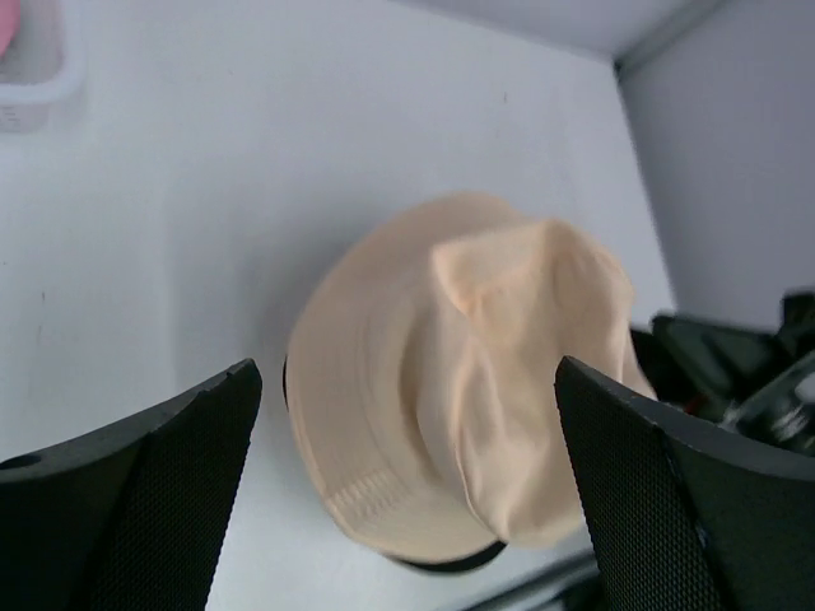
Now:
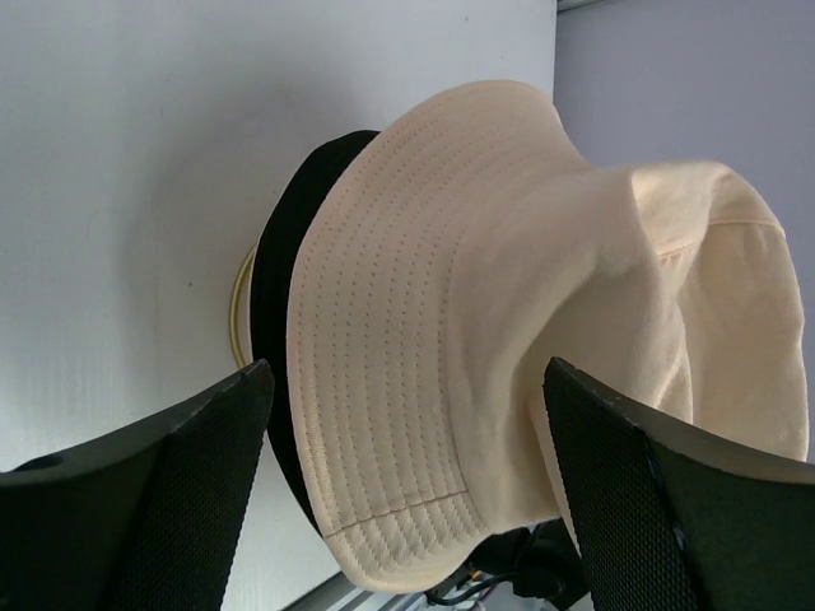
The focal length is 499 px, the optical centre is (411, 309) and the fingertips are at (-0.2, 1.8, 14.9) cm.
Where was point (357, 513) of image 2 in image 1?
[335, 485]
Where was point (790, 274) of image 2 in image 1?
[606, 282]
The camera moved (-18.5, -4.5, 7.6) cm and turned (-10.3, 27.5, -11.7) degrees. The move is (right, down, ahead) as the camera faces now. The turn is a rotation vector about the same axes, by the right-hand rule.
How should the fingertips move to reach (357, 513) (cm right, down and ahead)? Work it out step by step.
Match in image 1: (335, 485)
Lens distortion: small
With the camera's turn undone = (335, 485) rotated by (10.3, -27.5, 11.7) degrees = (24, 367)
Shift in x = 24 − 357 = -333 px
Pixels from centre = 24 − 411 = -387 px
Depth = (focal length × move right − pixels from centre × move ahead) / shift = (499 × (-18.5) − (-387) × 7.6) / (-333) = (-9231.5 − (-2941.2)) / (-333) = -6290.3 / (-333) = 18.9 cm
Right of the camera = (x − centre x) × depth / focal length = (357 − 411) × 18.9 / 499 = -2.0 cm
Down from the camera = (y − centre y) × depth / focal length = (513 − 309) × 18.9 / 499 = 7.7 cm
Offset = (right, down, depth) − fingertips = (-2.0, 7.7, 18.9) − (-0.2, 1.8, 14.9) = (-1.8, 5.9, 4.0) cm
Is that point where the fingertips would close? no
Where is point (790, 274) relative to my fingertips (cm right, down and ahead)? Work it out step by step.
Match in image 1: (606, 282)
Lens distortion: small
With the camera's turn undone = (606, 282) rotated by (10.3, -27.5, 11.7) degrees = (370, 209)
Shift in x = 370 − 790 = -420 px
Pixels from centre = 370 − 411 = -41 px
Depth = (focal length × move right − pixels from centre × move ahead) / shift = (499 × (-18.5) − (-41) × 7.6) / (-420) = (-9231.5 − (-311.6)) / (-420) = -8919.9 / (-420) = 21.2 cm
Right of the camera ≈ 16.3 cm
Down from the camera ≈ -1.5 cm
Offset = (right, down, depth) − fingertips = (16.3, -1.5, 21.2) − (-0.2, 1.8, 14.9) = (16.5, -3.3, 6.3) cm
Is that point where the fingertips would close? no
